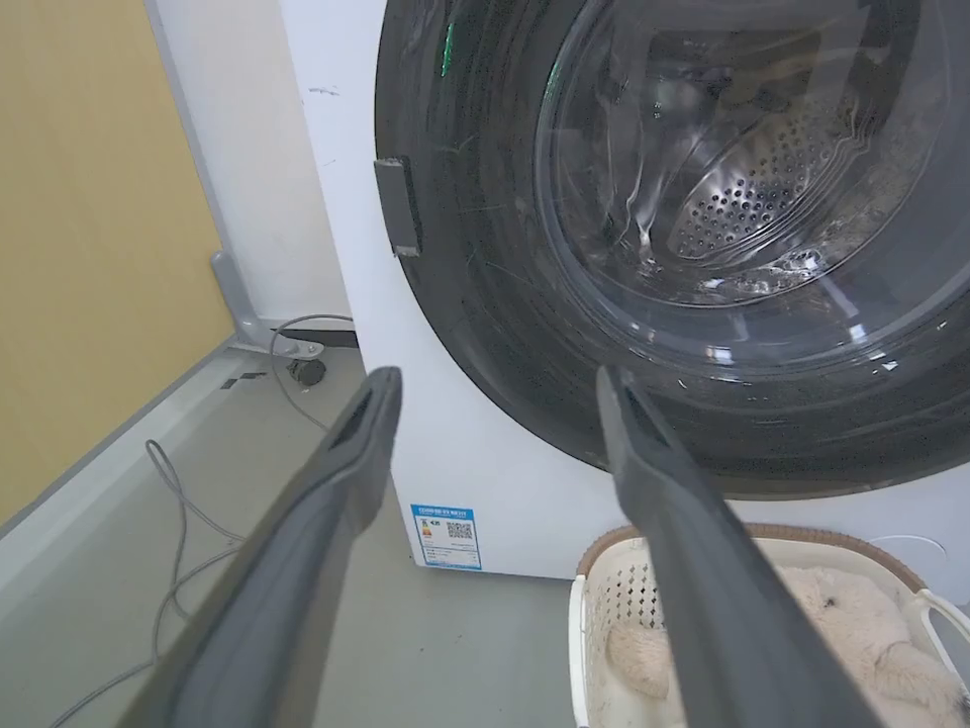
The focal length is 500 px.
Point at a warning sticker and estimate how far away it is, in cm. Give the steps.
Position in the image: (445, 524)
Edge pixels: (417, 537), (476, 537)
Apparent size = 476 - 417 = 59 px
Real size ≈ 6.9 cm
Distance from the camera = focal length * real size / apparent size = 500 * 6.9 / 59 = 58.5 cm
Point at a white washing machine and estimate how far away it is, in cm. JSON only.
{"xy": [799, 203], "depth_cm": 36.2}
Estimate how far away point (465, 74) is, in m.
0.285
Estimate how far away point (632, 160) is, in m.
0.357
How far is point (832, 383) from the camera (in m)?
0.365
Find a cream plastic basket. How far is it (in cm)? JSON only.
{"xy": [615, 587], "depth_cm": 49.7}
